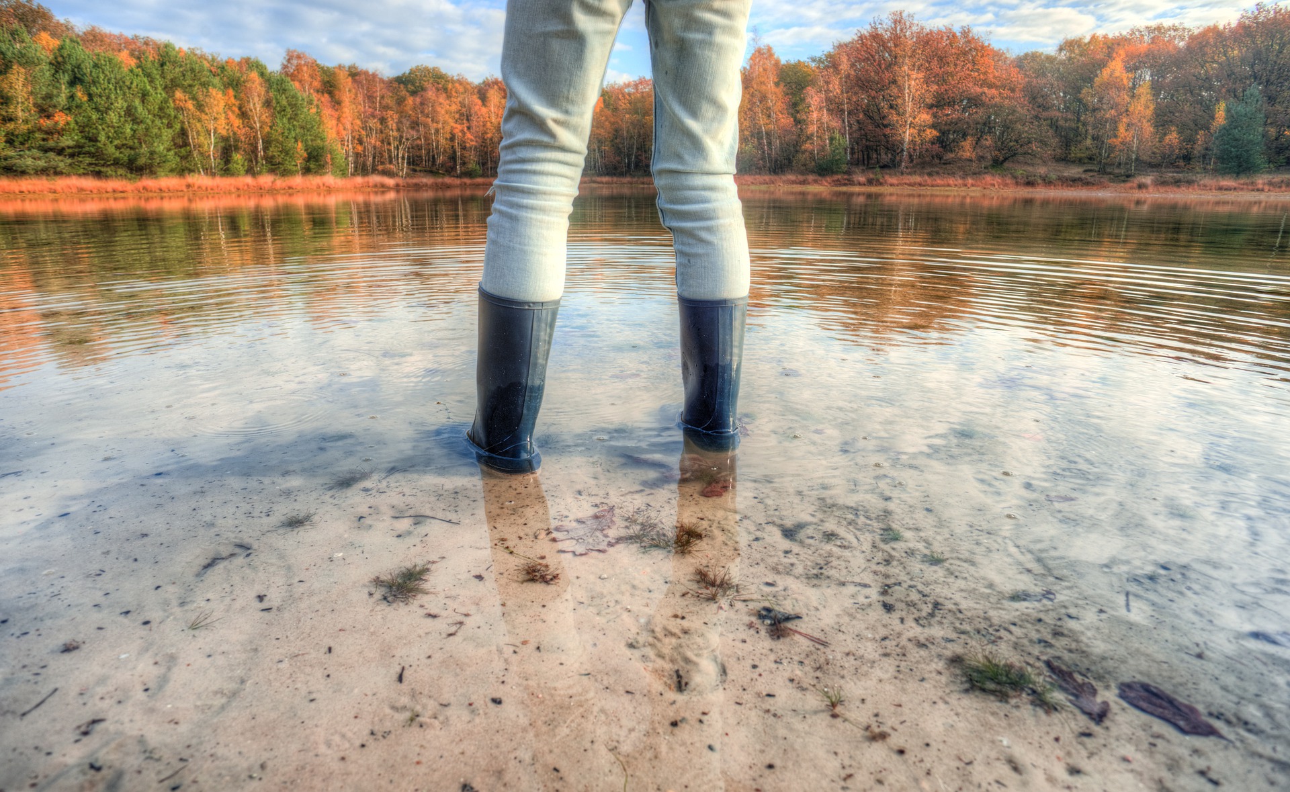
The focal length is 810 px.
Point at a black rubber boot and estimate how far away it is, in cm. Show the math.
Position in the image: (510, 381)
Edges: (502, 471), (517, 301)
Size in the image = √((517 − 502)² + (471 − 301)²) = 171 px
Physical size ≈ 28.5 cm
Depth = focal length × physical size ÷ size in the image = 810 × 28.5 ÷ 171 = 135.0 cm
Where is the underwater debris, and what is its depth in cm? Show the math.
Position in the image: (1168, 709)
Edges: (1120, 684), (1225, 738)
Size in the image = √((1225 − 1120)² + (738 − 684)²) = 118 px
Physical size ≈ 12.1 cm
Depth = focal length × physical size ÷ size in the image = 810 × 12.1 ÷ 118 = 83.1 cm
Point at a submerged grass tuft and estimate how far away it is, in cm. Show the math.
Position in the image: (1008, 680)
Edges: (959, 661), (1059, 700)
Size in the image = √((1059 − 959)² + (700 − 661)²) = 107 px
Physical size ≈ 11.5 cm
Depth = focal length × physical size ÷ size in the image = 810 × 11.5 ÷ 107 = 87.1 cm
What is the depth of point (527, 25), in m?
1.25
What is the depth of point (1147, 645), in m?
0.91
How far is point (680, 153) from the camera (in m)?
1.37
